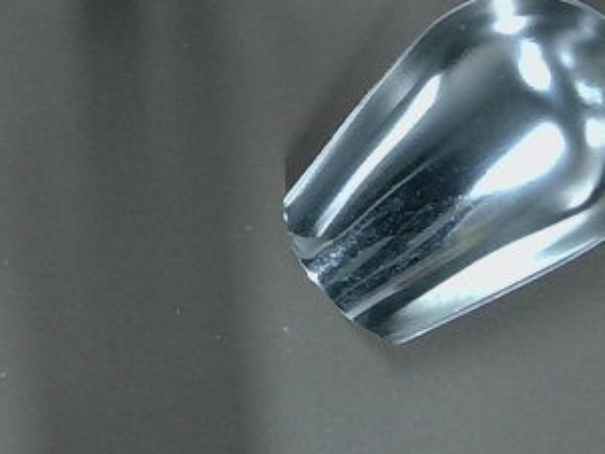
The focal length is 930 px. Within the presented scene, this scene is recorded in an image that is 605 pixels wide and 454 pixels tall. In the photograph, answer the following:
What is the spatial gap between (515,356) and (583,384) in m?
0.03

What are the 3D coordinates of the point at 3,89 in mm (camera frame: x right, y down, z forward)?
(-121, -56, 375)

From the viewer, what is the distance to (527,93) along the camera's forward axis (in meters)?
0.33

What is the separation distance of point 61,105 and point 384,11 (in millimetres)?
135

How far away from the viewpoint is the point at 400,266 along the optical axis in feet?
1.15

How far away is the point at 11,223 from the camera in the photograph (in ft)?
1.24

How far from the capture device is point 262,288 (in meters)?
0.37

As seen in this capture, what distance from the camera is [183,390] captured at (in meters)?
0.38

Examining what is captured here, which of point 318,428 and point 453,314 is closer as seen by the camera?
point 453,314

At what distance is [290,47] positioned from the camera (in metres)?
0.37

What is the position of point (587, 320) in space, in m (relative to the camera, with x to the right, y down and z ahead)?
(0.111, 0.036, 0.362)

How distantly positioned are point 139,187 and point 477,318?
0.14m

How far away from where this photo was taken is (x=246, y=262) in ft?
1.22

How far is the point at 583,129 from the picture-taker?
0.33 m

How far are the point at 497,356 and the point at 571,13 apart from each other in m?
0.14

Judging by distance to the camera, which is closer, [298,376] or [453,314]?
[453,314]

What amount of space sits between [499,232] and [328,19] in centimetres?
10.8

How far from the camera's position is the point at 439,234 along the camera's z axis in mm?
344

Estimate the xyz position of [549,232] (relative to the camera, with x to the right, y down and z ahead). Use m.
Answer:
(0.088, 0.002, 0.331)

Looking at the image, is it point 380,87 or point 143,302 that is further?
point 143,302

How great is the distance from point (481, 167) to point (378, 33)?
7.0cm
